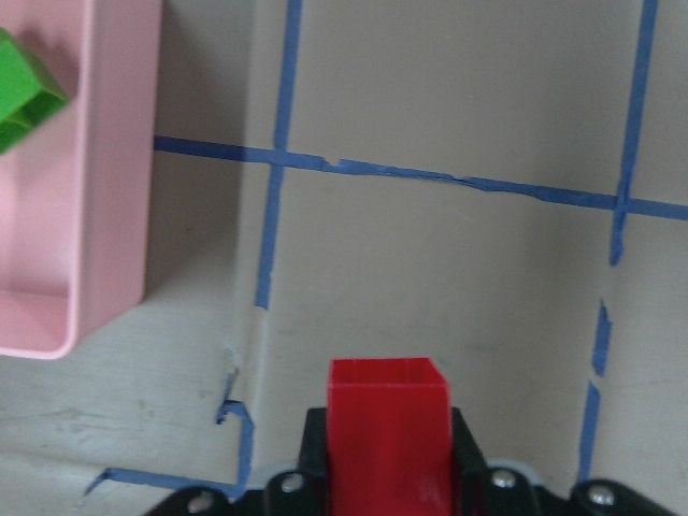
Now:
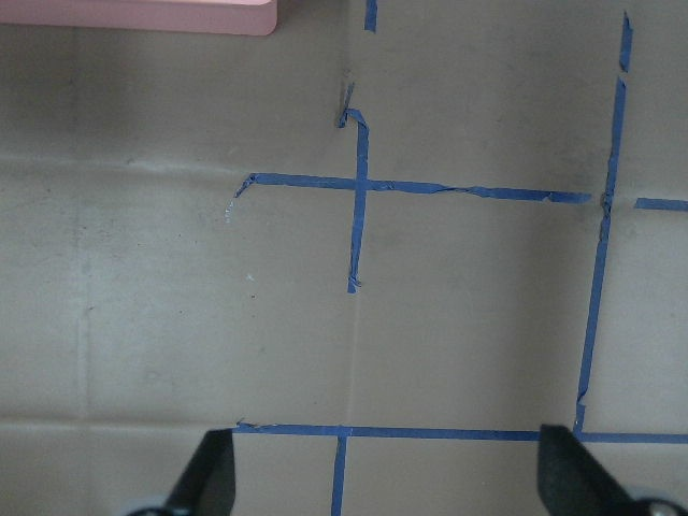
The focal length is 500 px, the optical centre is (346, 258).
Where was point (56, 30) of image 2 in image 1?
out of view
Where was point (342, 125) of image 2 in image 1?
[221, 421]
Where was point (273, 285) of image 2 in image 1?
out of view
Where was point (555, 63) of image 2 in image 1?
[503, 359]
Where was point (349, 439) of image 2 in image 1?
out of view
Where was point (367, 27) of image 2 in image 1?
[258, 303]
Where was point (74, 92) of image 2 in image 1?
out of view
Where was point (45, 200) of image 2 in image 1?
out of view
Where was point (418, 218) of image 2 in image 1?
out of view
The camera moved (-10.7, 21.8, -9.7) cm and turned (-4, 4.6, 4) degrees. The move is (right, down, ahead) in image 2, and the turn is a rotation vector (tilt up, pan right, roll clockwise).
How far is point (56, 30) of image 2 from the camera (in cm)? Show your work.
In image 1: out of view, so can't triangulate
Depth by eye ≈ 42.7 cm
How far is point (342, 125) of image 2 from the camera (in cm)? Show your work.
In image 1: (221, 421)
Lens distortion: small
Without the rotation = (221, 421) rotated by (4, -4.6, -4) degrees = (191, 396)
Parallax in y = 396 - 125 = 271 px
Pixels from centre = 396 - 258 = 138 px
Depth = (focal length * move down - pixels from centre * move ahead) / parallax = (500 * 21.8 - 138 * (-9.7)) / 271 = (10900 - (-1338.6)) / 271 = 12238.6 / 271 = 45.2 cm
